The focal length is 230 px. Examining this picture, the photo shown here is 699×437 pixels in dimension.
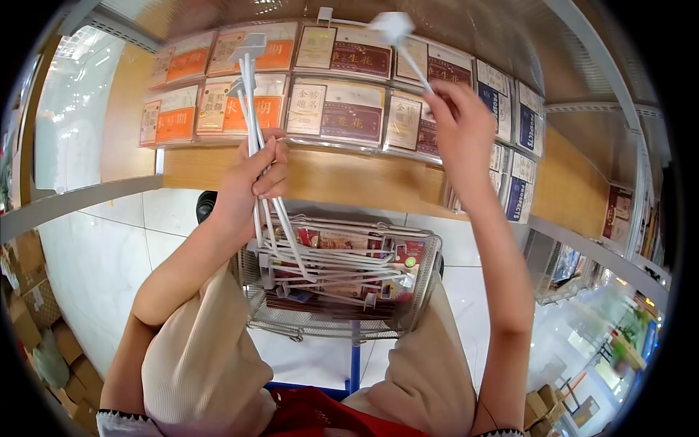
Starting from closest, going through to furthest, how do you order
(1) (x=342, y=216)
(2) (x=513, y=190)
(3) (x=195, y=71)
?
(3) (x=195, y=71), (2) (x=513, y=190), (1) (x=342, y=216)

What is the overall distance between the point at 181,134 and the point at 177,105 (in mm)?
55

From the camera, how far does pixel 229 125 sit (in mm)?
291

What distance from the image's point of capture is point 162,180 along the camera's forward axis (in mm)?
391

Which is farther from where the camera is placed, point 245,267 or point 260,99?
point 245,267

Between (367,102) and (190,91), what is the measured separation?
0.291m

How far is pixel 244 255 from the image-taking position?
391mm

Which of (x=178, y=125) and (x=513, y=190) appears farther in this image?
(x=513, y=190)

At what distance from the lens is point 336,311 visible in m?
0.460

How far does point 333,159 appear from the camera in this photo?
0.407 meters

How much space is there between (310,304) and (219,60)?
49.4 centimetres

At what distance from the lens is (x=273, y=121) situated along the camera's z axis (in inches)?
11.47

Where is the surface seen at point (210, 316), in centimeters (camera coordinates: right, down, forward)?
(-13.1, 10.2, 19.0)

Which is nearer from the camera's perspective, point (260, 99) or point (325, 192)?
point (260, 99)

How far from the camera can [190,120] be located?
0.281 metres

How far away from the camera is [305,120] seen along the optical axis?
0.305 meters

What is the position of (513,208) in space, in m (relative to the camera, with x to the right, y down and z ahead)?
(0.355, -0.019, 0.348)

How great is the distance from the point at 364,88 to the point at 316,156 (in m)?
0.160

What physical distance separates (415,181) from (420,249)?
0.130 metres

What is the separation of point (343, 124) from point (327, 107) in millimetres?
35

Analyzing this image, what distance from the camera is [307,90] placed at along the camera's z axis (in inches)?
11.63

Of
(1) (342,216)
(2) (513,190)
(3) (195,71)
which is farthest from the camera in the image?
(1) (342,216)

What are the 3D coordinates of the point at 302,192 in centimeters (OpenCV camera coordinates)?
(-6.5, -5.0, 42.4)
